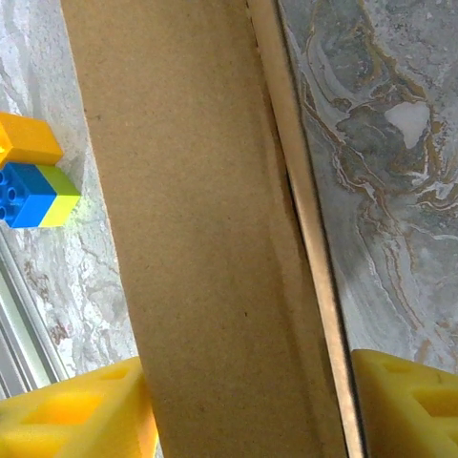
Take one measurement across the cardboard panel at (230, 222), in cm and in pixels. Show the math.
Real size ≈ 3.7 cm
Edge pixels: (116, 248), (292, 209)
Size in the image = sqrt((292 - 116)^2 + (248 - 209)^2) = 180 px
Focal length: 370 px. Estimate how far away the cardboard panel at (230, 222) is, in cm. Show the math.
Depth = focal length * real size / size in the image = 370 * 3.7 / 180 = 7.6 cm
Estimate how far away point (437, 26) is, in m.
0.169
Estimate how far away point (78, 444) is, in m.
0.056
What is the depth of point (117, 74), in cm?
7.7
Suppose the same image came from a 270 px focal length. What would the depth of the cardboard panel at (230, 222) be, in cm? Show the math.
Depth = focal length * real size / size in the image = 270 * 3.7 / 180 = 5.5 cm
